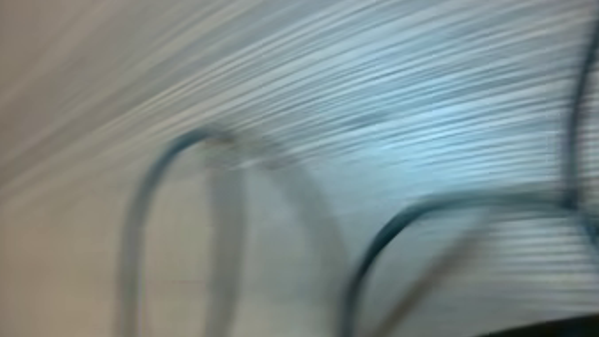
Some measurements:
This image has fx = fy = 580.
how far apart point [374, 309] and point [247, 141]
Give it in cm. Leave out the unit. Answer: 8.6
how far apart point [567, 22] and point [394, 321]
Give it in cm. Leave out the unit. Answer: 9.7
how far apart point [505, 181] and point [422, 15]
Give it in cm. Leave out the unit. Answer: 5.4
